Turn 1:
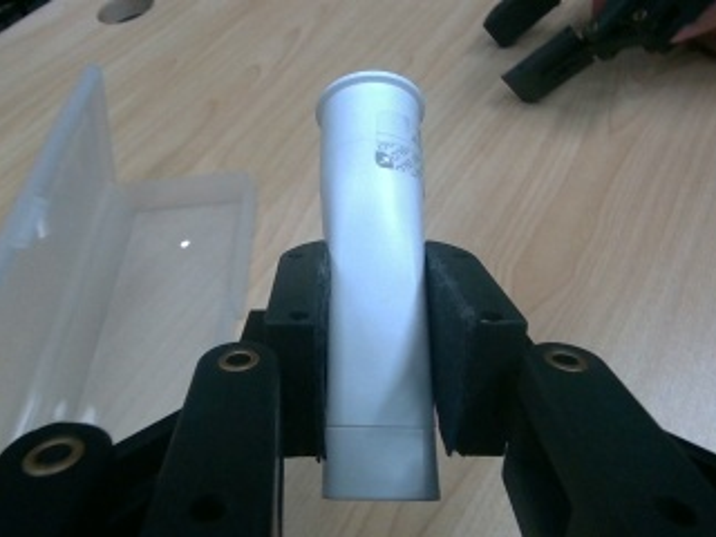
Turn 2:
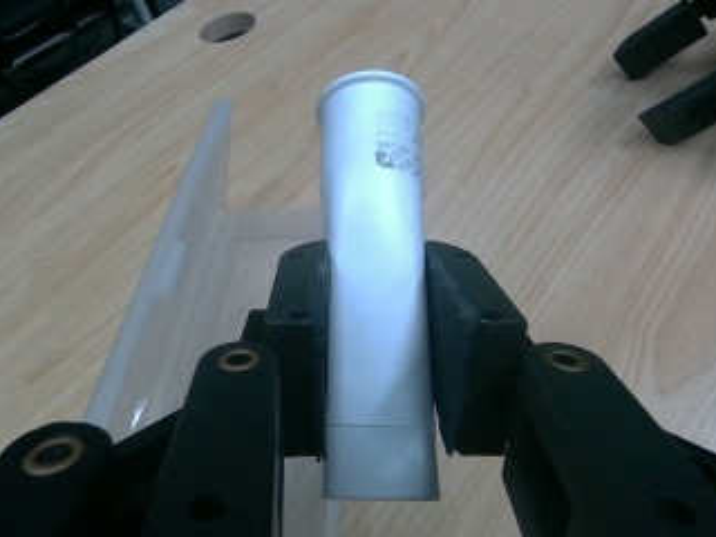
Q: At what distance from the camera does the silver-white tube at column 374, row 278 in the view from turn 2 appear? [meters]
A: 0.095 m.
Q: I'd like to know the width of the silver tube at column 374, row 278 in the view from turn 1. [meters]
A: 0.018 m.
